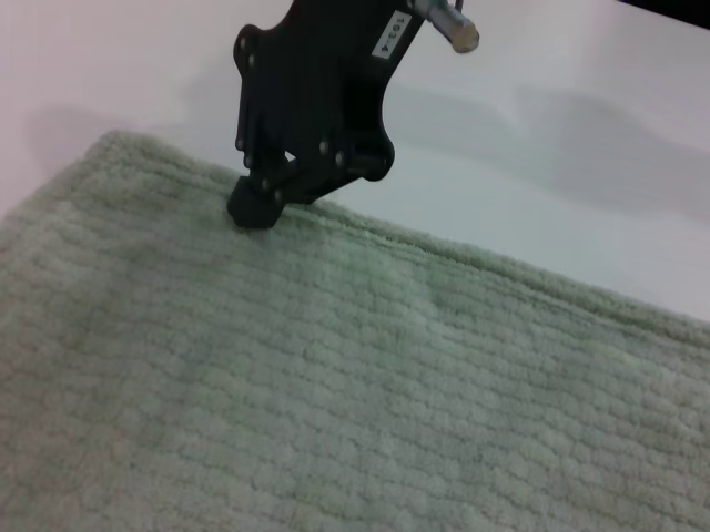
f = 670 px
The point at (x=283, y=386) sits 24.1 cm from the camera.
From the viewpoint of this photo, the point at (x=586, y=422) is 25.4 cm away.
Subtracting the depth of the point at (x=255, y=486) from that of the point at (x=251, y=228) gives 7.9 cm.
Between the point at (x=283, y=386) and the point at (x=83, y=23), the distance is 26.4 cm.
In terms of distance to the camera, between the point at (x=83, y=23) and the point at (x=315, y=39) the larger belongs to the point at (x=83, y=23).
